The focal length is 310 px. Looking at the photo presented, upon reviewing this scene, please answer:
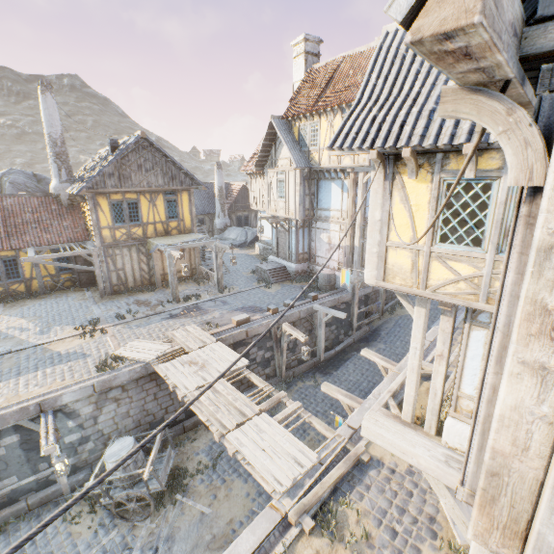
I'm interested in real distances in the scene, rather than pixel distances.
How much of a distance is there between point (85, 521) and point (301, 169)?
17469mm

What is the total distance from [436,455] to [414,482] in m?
4.82

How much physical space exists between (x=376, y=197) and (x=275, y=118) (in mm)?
14119

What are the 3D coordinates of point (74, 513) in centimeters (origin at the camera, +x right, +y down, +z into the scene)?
(-621, 723, 963)

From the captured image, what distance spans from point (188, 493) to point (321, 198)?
15.5 meters

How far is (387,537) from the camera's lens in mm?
5890

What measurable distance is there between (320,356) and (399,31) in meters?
13.6

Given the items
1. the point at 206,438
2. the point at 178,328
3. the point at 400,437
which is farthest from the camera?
the point at 178,328

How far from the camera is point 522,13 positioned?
1374 millimetres

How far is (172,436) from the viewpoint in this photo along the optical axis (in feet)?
40.0

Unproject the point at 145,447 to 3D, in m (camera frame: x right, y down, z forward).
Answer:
(-4.39, 5.70, 10.47)

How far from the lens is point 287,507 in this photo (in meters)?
6.23

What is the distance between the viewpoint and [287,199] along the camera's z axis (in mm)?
19402

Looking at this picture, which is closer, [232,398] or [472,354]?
[472,354]

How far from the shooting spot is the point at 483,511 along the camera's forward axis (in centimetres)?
211

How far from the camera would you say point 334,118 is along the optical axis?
15836mm

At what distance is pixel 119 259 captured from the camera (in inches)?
707

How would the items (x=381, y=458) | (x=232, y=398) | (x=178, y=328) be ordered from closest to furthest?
1. (x=381, y=458)
2. (x=232, y=398)
3. (x=178, y=328)

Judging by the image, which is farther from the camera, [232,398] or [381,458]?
[232,398]

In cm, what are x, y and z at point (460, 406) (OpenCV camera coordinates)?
(424, 298, 721)

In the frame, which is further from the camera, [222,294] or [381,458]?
[222,294]

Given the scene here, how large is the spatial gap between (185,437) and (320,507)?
7.29 metres

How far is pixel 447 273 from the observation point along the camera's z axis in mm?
6145
